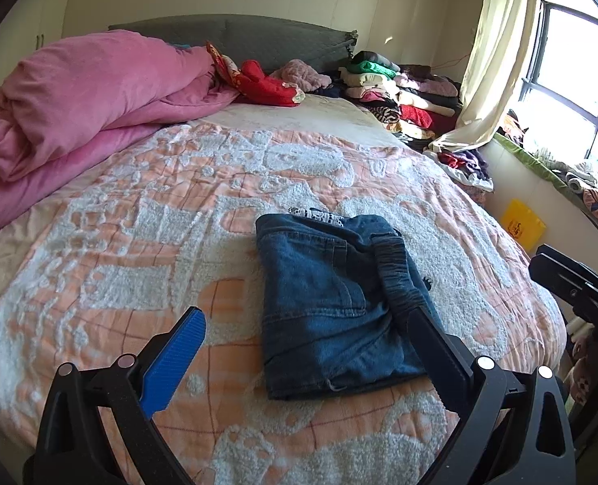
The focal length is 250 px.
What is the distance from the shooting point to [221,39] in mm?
1386

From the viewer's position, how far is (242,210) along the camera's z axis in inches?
13.30

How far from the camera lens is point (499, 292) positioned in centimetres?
31.4

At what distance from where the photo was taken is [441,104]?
146.0 cm

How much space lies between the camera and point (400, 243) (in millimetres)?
234

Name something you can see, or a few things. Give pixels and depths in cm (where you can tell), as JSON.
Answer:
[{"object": "yellow bag", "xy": [521, 224]}, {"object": "peach bedspread", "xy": [143, 242], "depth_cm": 26.5}, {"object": "blue denim pants", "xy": [337, 303], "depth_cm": 19.5}]

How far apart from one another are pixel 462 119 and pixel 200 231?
1966mm

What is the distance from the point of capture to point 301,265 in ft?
0.731

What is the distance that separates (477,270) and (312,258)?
0.302 metres

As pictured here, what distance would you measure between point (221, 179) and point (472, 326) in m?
0.432

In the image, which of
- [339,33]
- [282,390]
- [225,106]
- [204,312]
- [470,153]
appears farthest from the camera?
[339,33]

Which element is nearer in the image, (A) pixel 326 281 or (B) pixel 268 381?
(B) pixel 268 381

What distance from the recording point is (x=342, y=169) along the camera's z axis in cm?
47.6

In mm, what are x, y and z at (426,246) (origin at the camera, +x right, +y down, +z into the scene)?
(202, 7, 363)

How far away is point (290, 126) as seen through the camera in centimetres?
73.6

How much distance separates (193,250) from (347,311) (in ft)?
0.599

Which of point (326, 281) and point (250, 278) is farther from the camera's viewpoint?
point (250, 278)

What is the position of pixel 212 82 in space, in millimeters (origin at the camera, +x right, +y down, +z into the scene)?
(-391, -713, 904)
